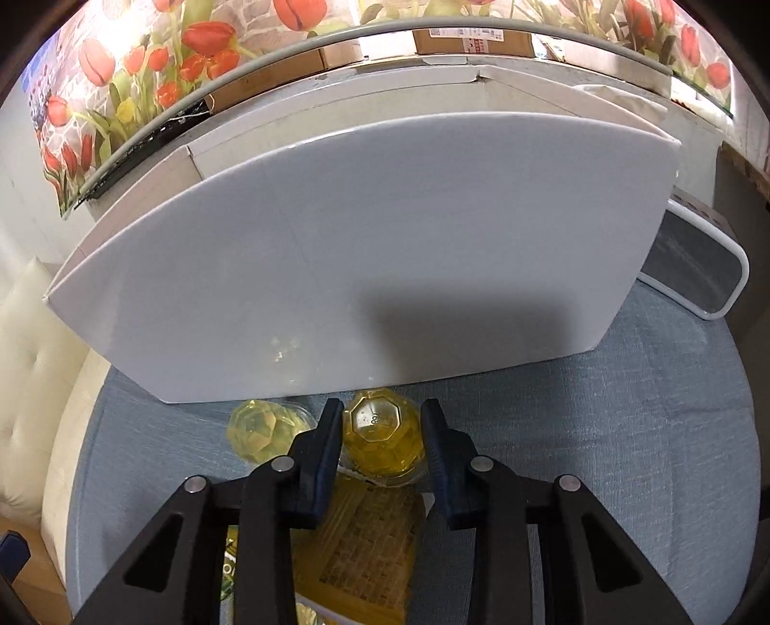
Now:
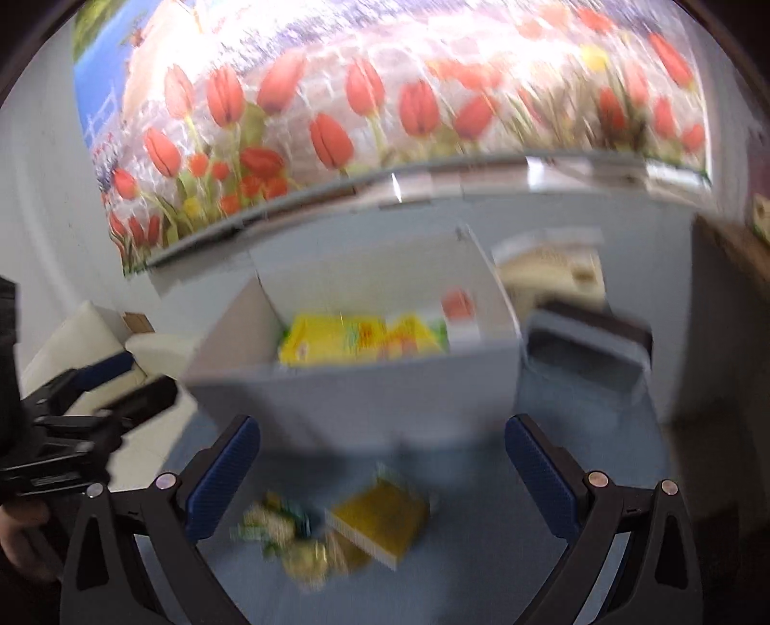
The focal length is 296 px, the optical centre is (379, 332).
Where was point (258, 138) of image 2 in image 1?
[206, 11]
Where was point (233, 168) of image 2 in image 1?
[173, 51]
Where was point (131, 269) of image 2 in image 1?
[67, 206]
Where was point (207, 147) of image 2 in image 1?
[145, 38]
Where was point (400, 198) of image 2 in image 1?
[384, 60]
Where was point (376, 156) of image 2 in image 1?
[356, 13]
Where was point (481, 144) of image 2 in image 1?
[492, 8]
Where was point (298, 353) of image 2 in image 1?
hidden
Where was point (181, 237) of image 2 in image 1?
[114, 149]
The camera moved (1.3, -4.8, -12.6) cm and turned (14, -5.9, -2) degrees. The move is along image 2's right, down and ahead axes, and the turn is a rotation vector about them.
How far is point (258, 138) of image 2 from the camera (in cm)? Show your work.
Same point in image 1: (206, 11)
Lens distortion: too large to triangulate
Depth by eye ~ 38.9 cm
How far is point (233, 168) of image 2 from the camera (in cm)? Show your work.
Same point in image 1: (173, 51)
Lens distortion: too large to triangulate
Depth by eye ~ 42.9 cm
